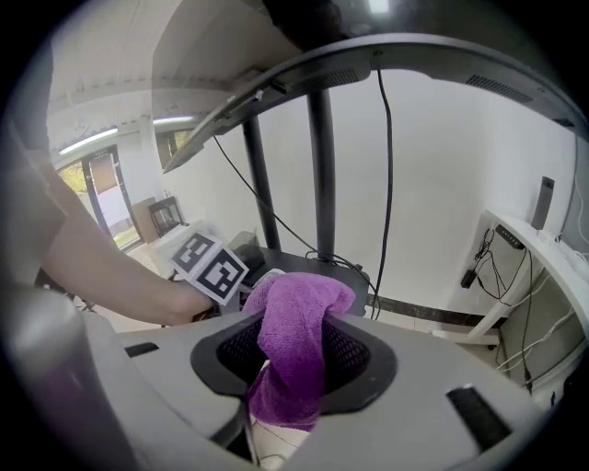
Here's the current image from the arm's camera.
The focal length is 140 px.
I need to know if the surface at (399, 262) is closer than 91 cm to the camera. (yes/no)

yes

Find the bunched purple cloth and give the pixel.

(296, 317)

